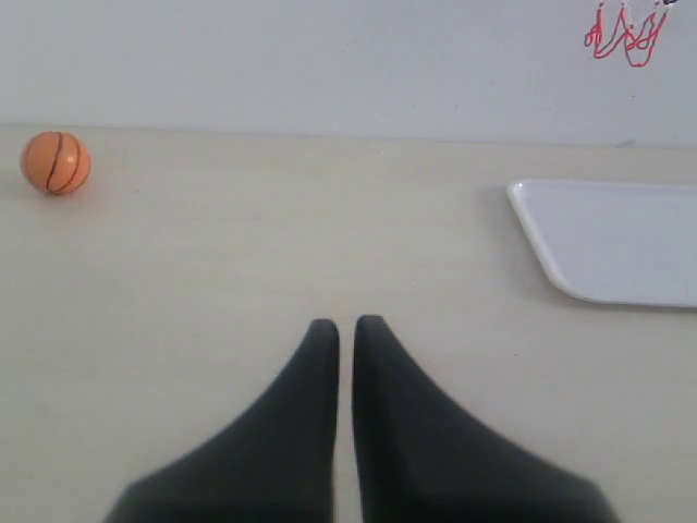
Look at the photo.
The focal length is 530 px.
Where in the image can you see the table? Answer "none" if you can't see it.

(272, 250)

whether point (265, 20) is farther from the viewer than point (342, 307)
(yes/no)

yes

what is distance between point (492, 345) and point (616, 157)

~41.6 centimetres

